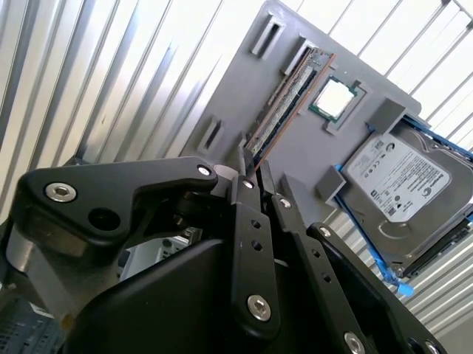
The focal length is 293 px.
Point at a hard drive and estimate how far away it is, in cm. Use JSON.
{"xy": [399, 184], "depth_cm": 26.0}
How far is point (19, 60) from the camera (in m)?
0.281
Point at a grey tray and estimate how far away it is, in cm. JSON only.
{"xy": [238, 88], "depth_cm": 29.7}
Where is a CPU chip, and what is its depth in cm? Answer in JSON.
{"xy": [335, 100], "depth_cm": 29.7}
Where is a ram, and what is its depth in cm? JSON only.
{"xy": [288, 103], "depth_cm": 14.4}
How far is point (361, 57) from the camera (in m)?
0.294
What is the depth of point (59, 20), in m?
0.266
